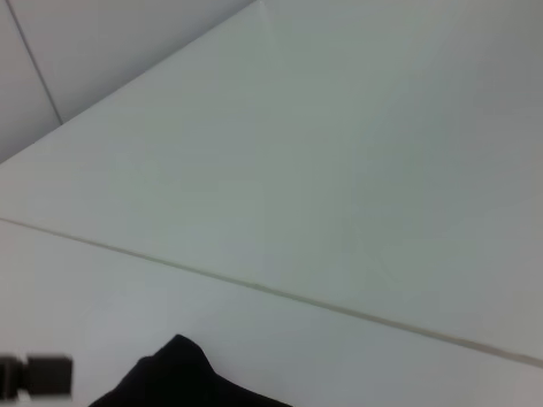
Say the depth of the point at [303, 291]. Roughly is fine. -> roughly 46 cm
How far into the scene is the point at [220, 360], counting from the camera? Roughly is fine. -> roughly 42 cm
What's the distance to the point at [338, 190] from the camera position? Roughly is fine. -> roughly 56 cm
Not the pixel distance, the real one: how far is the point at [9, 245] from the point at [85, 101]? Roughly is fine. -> roughly 33 cm
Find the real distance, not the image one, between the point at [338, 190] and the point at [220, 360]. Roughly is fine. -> roughly 19 cm
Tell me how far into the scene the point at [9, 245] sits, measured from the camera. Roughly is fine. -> roughly 61 cm
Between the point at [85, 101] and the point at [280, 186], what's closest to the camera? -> the point at [280, 186]
